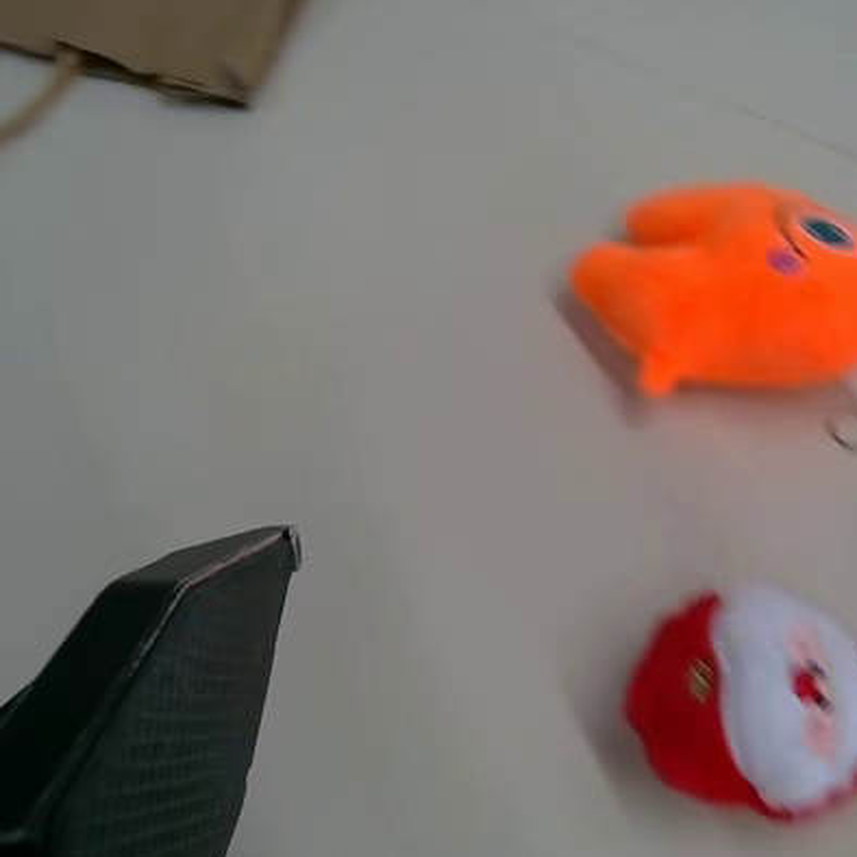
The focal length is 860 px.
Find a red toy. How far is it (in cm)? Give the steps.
Pixel: (773, 710)
Edges: (718, 804), (824, 614)
Size in the image = √((824 − 718)² + (804 − 614)²) = 218 px
True size ≈ 5.3 cm
Distance from the camera = focal length × true size ÷ size in the image = 860 × 5.3 ÷ 218 = 20.9 cm
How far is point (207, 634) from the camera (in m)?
0.076
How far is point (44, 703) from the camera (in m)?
0.062
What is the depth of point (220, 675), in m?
0.079
